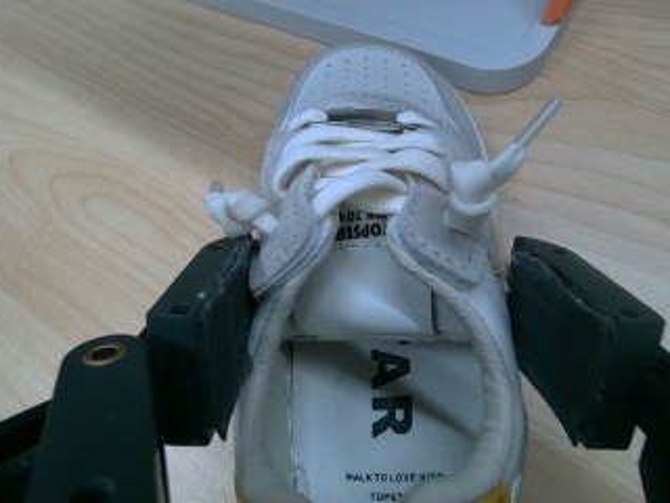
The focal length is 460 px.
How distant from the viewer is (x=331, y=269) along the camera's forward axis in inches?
3.59

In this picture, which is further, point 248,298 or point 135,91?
point 135,91

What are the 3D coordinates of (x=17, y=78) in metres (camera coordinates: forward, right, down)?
(0.230, -0.159, -0.087)

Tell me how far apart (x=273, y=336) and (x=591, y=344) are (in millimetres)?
55

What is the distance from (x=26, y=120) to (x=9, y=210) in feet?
0.16

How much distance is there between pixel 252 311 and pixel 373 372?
27 millimetres

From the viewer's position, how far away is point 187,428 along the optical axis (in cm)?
7.2

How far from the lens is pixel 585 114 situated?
16.5 cm

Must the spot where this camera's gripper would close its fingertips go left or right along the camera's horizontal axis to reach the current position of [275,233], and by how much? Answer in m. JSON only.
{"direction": "left", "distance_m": 0.023}

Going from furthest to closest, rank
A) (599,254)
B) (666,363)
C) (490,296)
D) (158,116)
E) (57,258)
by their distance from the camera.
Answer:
(158,116) > (57,258) > (599,254) > (490,296) > (666,363)

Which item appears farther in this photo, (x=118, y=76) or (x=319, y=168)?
(x=118, y=76)

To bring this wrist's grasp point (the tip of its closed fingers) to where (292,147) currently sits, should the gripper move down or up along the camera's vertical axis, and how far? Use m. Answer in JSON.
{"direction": "up", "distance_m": 0.030}

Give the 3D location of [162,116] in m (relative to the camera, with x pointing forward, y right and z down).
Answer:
(0.202, -0.076, -0.060)

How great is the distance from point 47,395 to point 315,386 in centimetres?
12.0

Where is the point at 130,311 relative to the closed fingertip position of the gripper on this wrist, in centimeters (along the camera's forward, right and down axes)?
(5.3, -8.5, 1.3)

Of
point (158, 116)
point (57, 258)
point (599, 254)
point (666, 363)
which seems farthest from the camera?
point (158, 116)

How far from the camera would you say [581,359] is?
0.07m

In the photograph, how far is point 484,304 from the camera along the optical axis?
0.270 feet

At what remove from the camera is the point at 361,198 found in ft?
0.30

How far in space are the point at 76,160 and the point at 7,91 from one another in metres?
0.07

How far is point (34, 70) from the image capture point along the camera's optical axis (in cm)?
23.1

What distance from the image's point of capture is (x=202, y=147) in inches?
7.47

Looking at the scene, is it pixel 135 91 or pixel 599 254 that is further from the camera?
pixel 135 91

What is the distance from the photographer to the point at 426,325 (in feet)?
0.28

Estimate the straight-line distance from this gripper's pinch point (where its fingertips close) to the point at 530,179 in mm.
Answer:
81

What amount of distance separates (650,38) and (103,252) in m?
0.23

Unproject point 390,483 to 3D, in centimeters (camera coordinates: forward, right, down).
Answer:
(8.3, 1.0, 4.3)
